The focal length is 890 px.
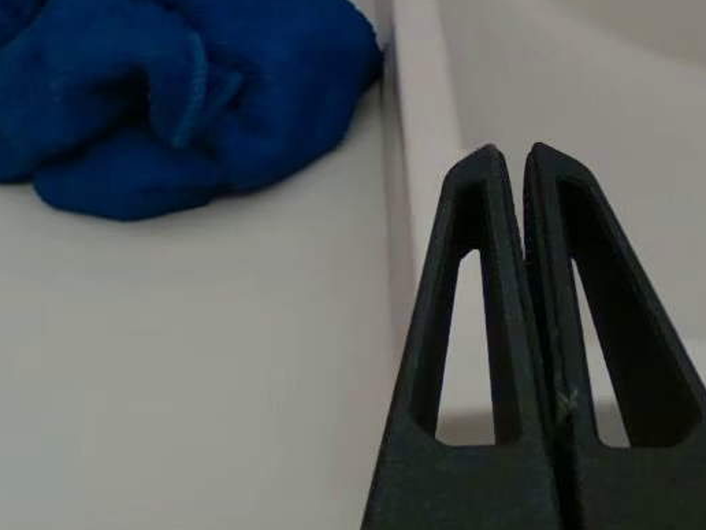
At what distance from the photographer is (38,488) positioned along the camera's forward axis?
235 mm

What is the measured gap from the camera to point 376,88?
0.364 m

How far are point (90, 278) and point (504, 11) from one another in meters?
0.257

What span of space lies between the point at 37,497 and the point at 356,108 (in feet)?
0.614

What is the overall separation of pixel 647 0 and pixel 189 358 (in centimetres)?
32.3

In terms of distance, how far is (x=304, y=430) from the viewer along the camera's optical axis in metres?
0.241

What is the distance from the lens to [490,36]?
42.4cm

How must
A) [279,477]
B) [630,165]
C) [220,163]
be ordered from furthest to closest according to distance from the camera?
[630,165] > [220,163] > [279,477]

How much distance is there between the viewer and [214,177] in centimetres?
29.8

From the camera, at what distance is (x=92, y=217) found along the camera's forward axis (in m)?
0.315

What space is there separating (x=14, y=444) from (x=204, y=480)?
5.4 cm

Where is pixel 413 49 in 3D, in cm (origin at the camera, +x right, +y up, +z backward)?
(1.9, 6.5, -26.6)

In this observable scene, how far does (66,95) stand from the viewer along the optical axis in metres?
0.282

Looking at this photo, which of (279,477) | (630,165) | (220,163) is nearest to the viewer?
(279,477)

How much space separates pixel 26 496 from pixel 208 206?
0.118m

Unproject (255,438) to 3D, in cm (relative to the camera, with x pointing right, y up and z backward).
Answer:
(-2.5, -4.5, -24.0)

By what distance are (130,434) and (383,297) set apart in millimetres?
83

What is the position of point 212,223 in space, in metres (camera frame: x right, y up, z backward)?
(-0.047, 0.014, -0.307)

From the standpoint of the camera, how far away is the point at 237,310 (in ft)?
0.905

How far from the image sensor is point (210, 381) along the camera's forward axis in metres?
0.256

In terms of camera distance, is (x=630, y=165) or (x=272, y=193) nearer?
(x=272, y=193)

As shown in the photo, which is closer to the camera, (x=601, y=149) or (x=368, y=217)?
(x=368, y=217)

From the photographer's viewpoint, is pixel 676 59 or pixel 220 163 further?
pixel 676 59
